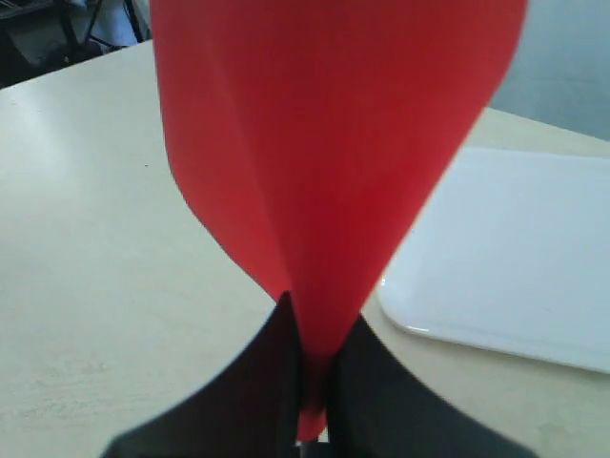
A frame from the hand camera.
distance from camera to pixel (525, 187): 0.34 metres
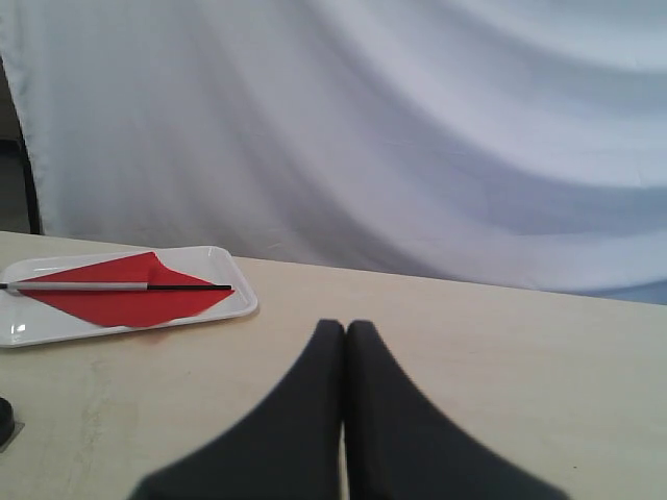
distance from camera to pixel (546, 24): 1.05 metres
